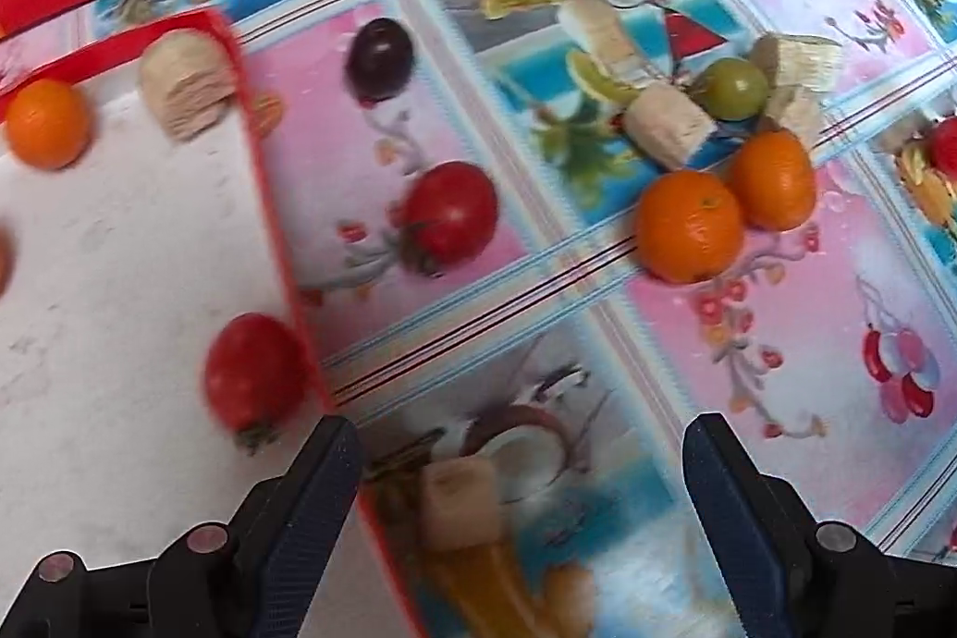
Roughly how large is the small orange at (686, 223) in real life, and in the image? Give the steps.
Physical span: about 3.5 cm
Edges: (675, 171), (699, 280)
Span in the image = sqrt((699 - 675)^2 + (280 - 171)^2) = 112 px
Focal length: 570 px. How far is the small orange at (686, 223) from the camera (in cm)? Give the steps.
Distance from the camera = focal length * physical span / span in the image = 570 * 3.5 / 112 = 17.8 cm
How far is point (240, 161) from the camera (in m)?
0.18
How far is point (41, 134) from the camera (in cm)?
14.5
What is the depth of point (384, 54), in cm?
18.0
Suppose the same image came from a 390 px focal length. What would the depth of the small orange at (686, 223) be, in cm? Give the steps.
Distance from the camera = focal length * physical span / span in the image = 390 * 3.5 / 112 = 12.2 cm
